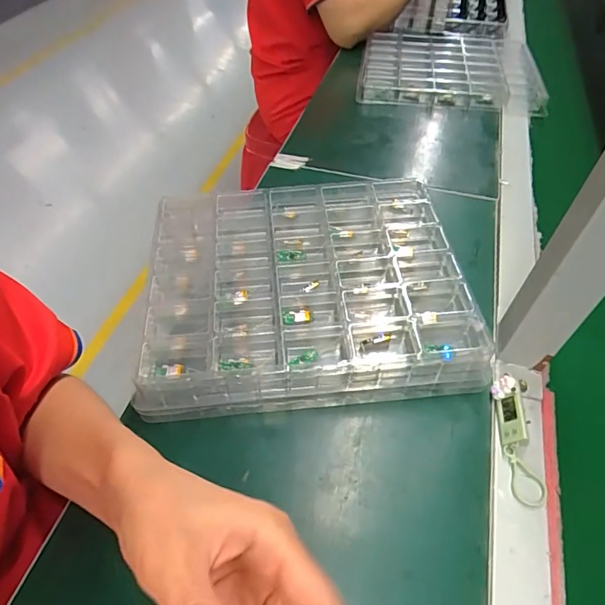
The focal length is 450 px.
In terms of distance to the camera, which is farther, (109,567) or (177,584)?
(109,567)

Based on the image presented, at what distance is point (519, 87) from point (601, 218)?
54.0 cm

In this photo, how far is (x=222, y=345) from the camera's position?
0.388 m

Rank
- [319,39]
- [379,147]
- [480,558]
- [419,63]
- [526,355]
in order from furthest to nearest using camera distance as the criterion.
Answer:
[319,39] > [419,63] > [379,147] > [526,355] > [480,558]

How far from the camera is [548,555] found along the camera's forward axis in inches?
12.40

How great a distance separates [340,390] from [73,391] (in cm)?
20.8

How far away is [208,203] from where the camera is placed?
48.9 centimetres

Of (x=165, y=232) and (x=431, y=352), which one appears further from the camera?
(x=165, y=232)

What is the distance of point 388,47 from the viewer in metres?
0.788

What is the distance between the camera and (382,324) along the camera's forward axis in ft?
1.287

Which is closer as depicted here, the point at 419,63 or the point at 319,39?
the point at 419,63

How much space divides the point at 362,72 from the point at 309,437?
63.2cm

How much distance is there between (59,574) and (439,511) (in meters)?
0.271

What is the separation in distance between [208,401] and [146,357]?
6.7 cm

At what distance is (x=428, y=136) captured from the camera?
657 millimetres

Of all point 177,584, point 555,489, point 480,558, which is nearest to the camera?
point 177,584

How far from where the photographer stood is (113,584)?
0.308 meters

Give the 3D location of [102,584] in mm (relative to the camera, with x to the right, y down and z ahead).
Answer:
(-137, 193, 307)

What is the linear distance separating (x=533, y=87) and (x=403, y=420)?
2.007ft

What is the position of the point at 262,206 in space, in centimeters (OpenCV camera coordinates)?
(-4.4, -10.7, 49.7)

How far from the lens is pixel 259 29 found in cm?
94.4

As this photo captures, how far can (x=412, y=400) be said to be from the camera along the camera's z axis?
0.389 metres

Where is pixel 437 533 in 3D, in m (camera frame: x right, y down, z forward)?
(0.097, 0.165, 0.320)
